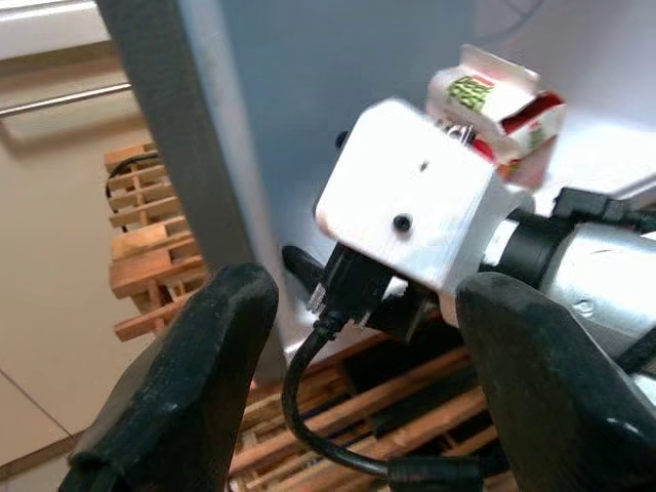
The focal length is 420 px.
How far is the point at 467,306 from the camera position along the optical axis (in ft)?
0.32

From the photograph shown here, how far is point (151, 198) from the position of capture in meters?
0.46

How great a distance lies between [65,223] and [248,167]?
0.51 m

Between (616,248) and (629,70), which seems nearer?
(616,248)

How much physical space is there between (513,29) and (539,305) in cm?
42.4

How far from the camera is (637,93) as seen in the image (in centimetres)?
34.4

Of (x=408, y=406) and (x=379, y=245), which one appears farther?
(x=408, y=406)

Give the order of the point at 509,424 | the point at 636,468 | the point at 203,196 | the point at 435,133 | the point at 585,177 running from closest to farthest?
the point at 636,468 → the point at 509,424 → the point at 435,133 → the point at 203,196 → the point at 585,177

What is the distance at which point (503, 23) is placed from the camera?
397 millimetres

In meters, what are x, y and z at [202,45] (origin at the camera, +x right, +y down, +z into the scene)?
(-0.042, -0.067, 0.135)

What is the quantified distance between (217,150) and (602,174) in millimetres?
300

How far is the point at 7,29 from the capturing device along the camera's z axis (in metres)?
0.41

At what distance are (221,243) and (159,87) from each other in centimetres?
6.8

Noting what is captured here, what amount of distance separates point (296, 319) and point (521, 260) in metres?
0.13

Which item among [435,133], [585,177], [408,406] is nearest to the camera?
[435,133]

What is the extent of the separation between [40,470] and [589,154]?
3.606ft

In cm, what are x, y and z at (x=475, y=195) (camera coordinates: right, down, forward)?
(4.5, -1.7, 13.0)

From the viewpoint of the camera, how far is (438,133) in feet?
0.41

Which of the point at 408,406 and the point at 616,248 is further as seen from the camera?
the point at 408,406

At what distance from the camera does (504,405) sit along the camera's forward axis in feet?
0.27

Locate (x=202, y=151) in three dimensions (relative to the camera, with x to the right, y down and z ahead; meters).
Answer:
(-0.047, -0.036, 0.151)

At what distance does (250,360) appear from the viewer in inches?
3.39

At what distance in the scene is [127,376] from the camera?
63 mm
